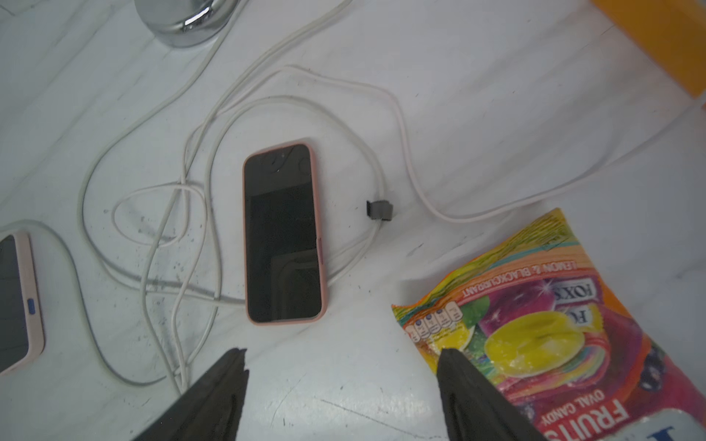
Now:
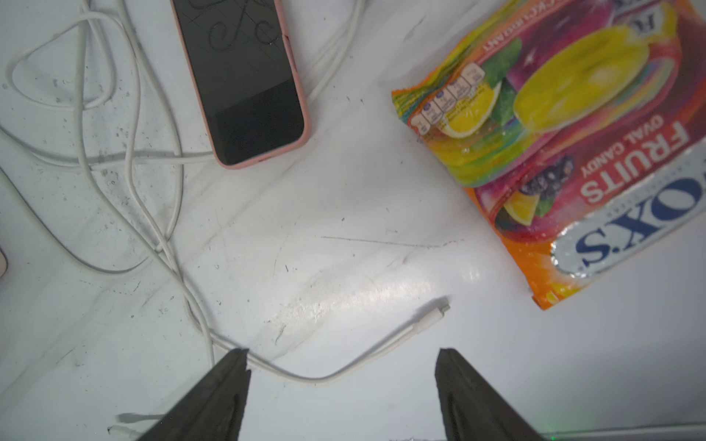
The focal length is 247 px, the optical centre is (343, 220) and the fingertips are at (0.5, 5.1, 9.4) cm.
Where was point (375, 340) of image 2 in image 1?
out of view
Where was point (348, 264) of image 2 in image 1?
[340, 433]
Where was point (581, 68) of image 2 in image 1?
[535, 335]
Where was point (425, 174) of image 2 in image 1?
[417, 369]
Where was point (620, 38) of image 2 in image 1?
[561, 322]
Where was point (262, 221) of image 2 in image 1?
[271, 370]
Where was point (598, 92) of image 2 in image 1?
[549, 358]
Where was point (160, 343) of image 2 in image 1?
out of view
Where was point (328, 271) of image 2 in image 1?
[321, 435]
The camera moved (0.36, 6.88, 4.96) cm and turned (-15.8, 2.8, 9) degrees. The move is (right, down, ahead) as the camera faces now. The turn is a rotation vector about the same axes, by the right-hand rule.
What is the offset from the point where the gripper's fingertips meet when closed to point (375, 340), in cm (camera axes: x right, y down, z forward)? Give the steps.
Match in image 1: out of view, so can't triangulate
Estimated depth ≈ 19.0 cm
Right of the camera ≈ 2.5 cm
Down from the camera ≈ 8.6 cm
Offset = (right, down, depth) − fingertips = (2.5, 8.6, 19.0) − (0.5, 5.1, 9.4) = (2.0, 3.5, 9.6) cm
Would the fingertips close on that exact spot? no
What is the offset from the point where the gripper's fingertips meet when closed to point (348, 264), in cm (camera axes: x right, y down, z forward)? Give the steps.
Match in image 1: (340, 433)
Lens distortion: small, but non-square pixels can throw off triangulation
Estimated depth ≈ 18.5 cm
Right of the camera ≈ 0.4 cm
Down from the camera ≈ 3.1 cm
Offset = (right, down, depth) − fingertips = (0.4, 3.1, 18.5) − (0.5, 5.1, 9.4) = (-0.1, -2.0, 9.1) cm
Would the fingertips close on that exact spot? no
